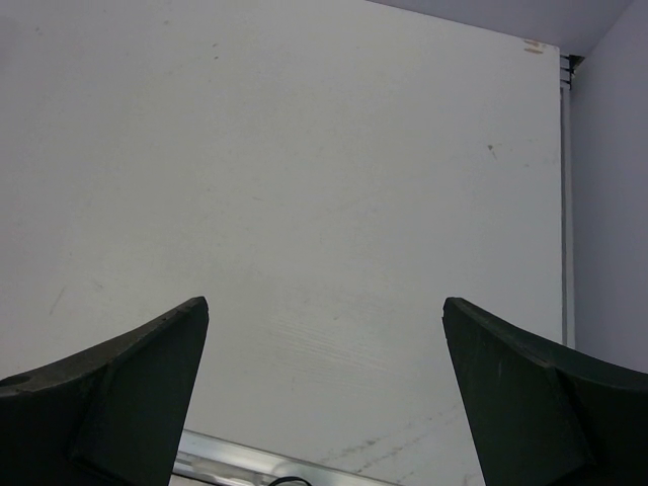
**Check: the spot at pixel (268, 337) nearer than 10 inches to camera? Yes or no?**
no

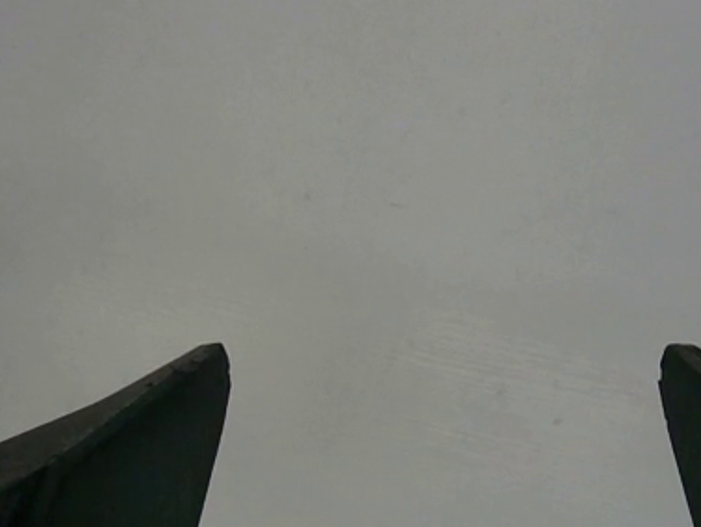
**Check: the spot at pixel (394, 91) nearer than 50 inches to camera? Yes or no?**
yes

